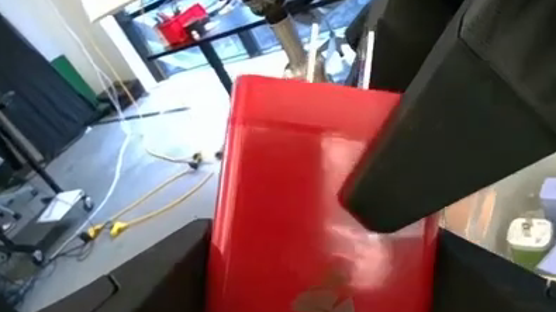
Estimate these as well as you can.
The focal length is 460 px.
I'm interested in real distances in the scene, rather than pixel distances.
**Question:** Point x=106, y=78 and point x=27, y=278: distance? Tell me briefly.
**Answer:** Close to 289 cm.

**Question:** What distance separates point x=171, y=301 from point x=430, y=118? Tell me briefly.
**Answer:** 6 cm or so.

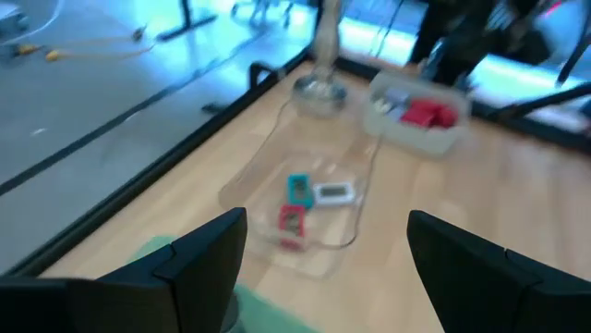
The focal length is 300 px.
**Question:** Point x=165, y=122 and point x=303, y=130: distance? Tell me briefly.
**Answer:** Close to 157 cm.

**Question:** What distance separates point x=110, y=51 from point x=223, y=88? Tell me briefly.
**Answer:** 109 cm or so.

